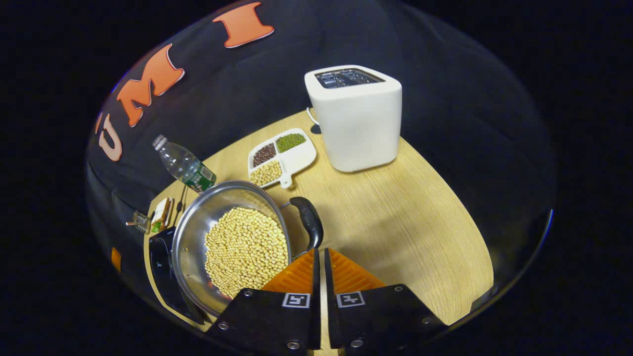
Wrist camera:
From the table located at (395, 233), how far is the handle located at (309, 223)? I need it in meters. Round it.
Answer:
0.12 m.
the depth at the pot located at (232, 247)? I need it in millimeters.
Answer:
232 mm.
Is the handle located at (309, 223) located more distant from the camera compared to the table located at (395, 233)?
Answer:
Nope.
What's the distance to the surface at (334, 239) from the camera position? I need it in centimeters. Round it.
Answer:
21 cm.
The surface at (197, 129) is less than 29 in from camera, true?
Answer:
Yep.
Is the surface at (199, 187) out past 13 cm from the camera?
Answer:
Yep.
